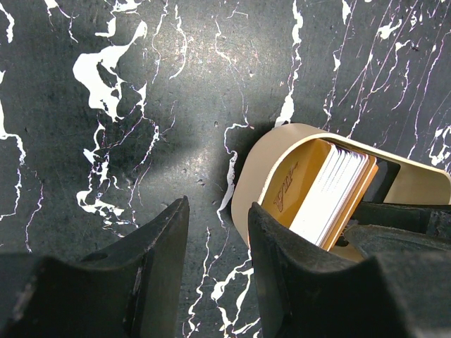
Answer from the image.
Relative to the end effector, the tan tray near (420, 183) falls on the right.
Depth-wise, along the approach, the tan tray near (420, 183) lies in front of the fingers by 2.8 in.
